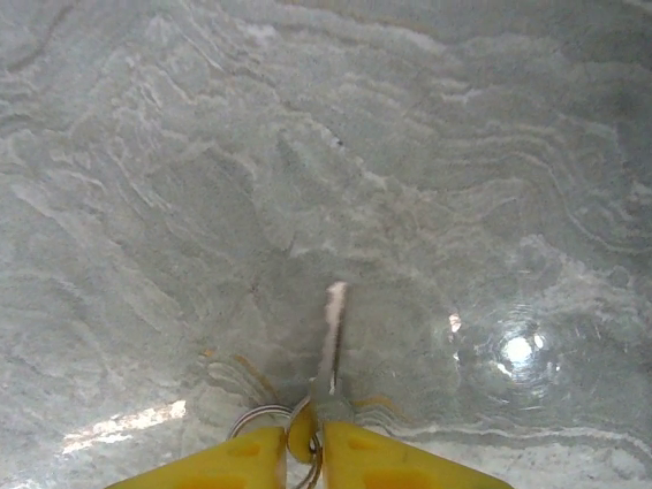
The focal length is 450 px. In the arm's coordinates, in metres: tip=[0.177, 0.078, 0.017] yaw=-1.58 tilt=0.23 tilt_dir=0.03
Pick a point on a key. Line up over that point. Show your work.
Key: pixel (333, 331)
Going straight down, the gripper lands at: (306, 435)
Gap right in the picture ≈ 0.006 m
Gap up in the picture ≈ 0.023 m
Picture right, in the arm's axes = (cos(yaw), sin(yaw)) = (cos(-1.58), sin(-1.58)) = (-0.009, -1.000)
Picture up, in the arm's axes = (-sin(yaw), cos(yaw)) = (1.000, -0.009)
Move = gap right × picture right + gap up × picture up = 0.006 × (-0.009, -1.000) + 0.023 × (1.000, -0.009) = (0.023, -0.006) m
Goal = tip + move = (0.177, 0.078) + (0.023, -0.006) = (0.200, 0.072) m
Distance to move = √(0.023² + (-0.006)²) = 0.024 m
Lined up to begin with (within 0.02 m)? 0.024 ≥ 0.02, so no
